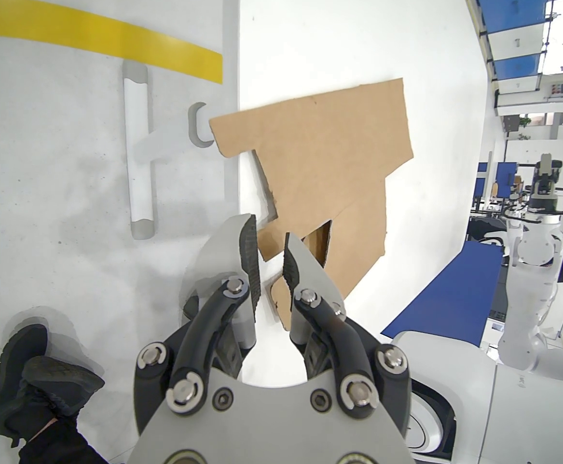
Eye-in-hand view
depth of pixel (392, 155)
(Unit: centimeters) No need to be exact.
Approximately 24 cm.
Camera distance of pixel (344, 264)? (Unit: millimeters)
Approximately 207 mm.
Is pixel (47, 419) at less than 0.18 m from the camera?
No.
